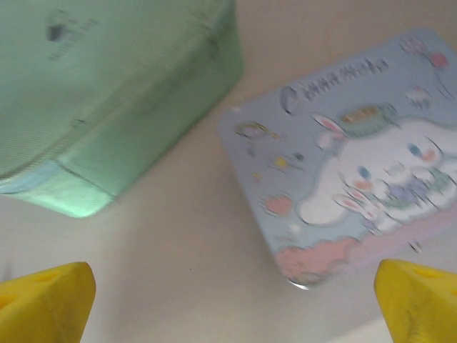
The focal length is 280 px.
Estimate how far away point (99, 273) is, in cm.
25.0
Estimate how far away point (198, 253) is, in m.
0.243
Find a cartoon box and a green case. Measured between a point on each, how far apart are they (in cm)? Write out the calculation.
Cartoon box: pixel (343, 157), depth ≈ 17.5 cm
Green case: pixel (107, 107), depth ≈ 20.4 cm
Difference in the image plane ≈ 16.4 cm
Depth difference = 20.4 - 17.5 = 2.9 cm
Distance = √(difference in the image plane² + depth difference²) = √(16.4² + 2.9²) = 16.7 cm
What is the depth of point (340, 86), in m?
0.191
